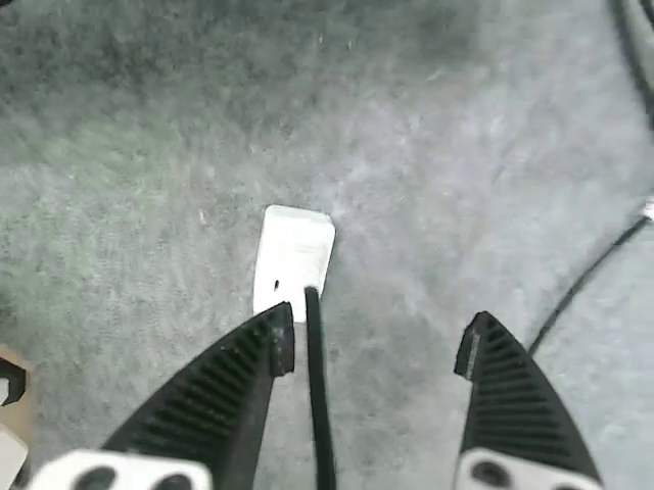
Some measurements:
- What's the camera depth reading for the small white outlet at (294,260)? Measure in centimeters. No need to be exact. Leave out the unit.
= 21
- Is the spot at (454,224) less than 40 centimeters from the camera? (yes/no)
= yes
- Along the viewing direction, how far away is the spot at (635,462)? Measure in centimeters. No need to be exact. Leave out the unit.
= 32
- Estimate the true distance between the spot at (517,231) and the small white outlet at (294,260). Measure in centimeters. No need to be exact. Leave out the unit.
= 12
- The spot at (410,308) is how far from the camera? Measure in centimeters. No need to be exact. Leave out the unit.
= 24
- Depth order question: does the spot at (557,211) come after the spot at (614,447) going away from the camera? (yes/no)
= no
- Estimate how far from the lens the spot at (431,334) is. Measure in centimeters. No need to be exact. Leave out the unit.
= 25
